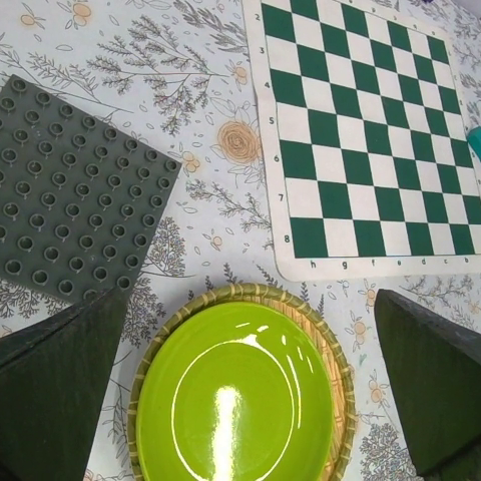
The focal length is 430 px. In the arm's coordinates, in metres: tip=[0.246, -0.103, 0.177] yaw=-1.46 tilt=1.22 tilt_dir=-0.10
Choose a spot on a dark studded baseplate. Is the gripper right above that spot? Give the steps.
Dark studded baseplate: pixel (42, 212)
Spot straight below the gripper: (125, 335)
Offset right in the image ≈ -0.061 m
Offset up in the image ≈ 0.073 m
Image right, in the arm's axes = (cos(yaw), sin(yaw)) = (cos(-1.46), sin(-1.46)) = (0.111, -0.994)
Image up, in the arm's axes = (-sin(yaw), cos(yaw)) = (0.994, 0.111)
Move = offset right · image right + offset up · image up = -0.061 · (0.111, -0.994) + 0.073 · (0.994, 0.111) = (0.066, 0.069) m
New position = tip + move = (0.246, -0.103) + (0.066, 0.069) = (0.312, -0.034) m
Distance to move = √(0.066² + 0.069²) = 0.095 m
Lined up (within 0.02 m)? 0.095 ≥ 0.02, so no
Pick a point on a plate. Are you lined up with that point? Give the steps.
Plate: pixel (233, 423)
Spot straight below the gripper: (125, 335)
Offset right in the image ≈ 0.076 m
Offset up in the image ≈ -0.058 m
Image right, in the arm's axes = (cos(yaw), sin(yaw)) = (cos(-1.46), sin(-1.46)) = (0.111, -0.994)
Image up, in the arm's axes = (-sin(yaw), cos(yaw)) = (0.994, 0.111)
Move = offset right · image right + offset up · image up = 0.076 · (0.111, -0.994) + (-0.058) · (0.994, 0.111) = (-0.049, -0.082) m
New position = tip + move = (0.246, -0.103) + (-0.049, -0.082) = (0.197, -0.185) m
Distance to move = √((-0.049)² + (-0.082)²) = 0.096 m
Lined up (within 0.02 m)? 0.096 ≥ 0.02, so no
